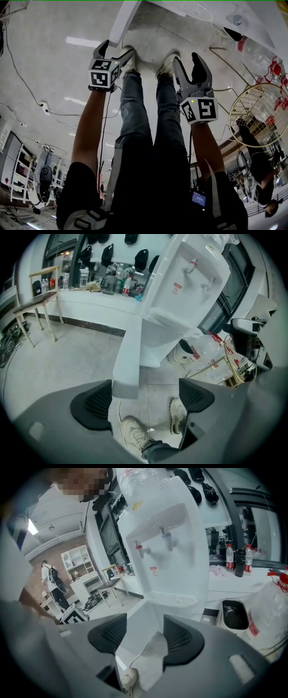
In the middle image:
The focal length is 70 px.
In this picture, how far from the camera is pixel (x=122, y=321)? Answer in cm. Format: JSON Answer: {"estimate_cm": 59.8}
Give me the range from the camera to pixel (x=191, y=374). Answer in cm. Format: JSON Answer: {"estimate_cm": 71.5}
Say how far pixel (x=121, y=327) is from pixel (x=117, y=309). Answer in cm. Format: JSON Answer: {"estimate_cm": 18.1}
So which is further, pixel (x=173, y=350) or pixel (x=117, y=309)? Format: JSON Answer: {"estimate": "pixel (x=173, y=350)"}
